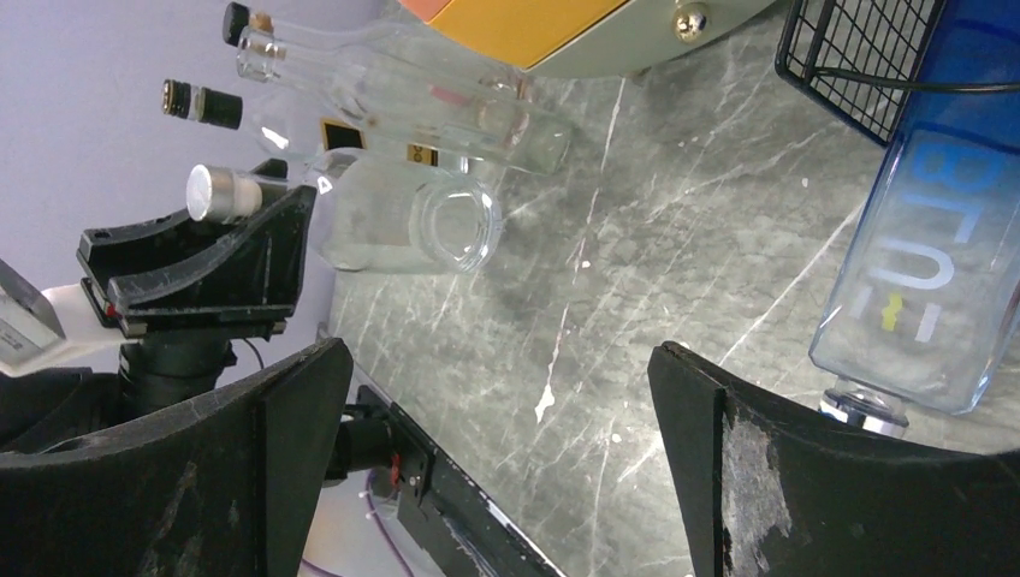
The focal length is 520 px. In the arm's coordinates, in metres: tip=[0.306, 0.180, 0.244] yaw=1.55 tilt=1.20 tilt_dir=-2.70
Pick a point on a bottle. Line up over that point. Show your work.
Bottle: at (398, 99)
Going straight down, the gripper lands at: (812, 350)
Error right in the picture ≈ -0.210 m
Error up in the picture ≈ 0.179 m
Picture right, in the arm's axes = (cos(yaw), sin(yaw)) = (cos(1.55), sin(1.55)) = (0.021, 1.000)
Picture up, in the arm's axes = (-sin(yaw), cos(yaw)) = (-1.000, 0.021)
Move = error right × picture right + error up × picture up = -0.210 × (0.021, 1.000) + 0.179 × (-1.000, 0.021) = (-0.183, -0.206) m
Target = tip + move = (0.306, 0.180) + (-0.183, -0.206) = (0.123, -0.026) m
Length of the move = √((-0.183)² + (-0.206)²) = 0.276 m
Lined up before moving (within 0.02 m)? 0.276 ≥ 0.02, so no
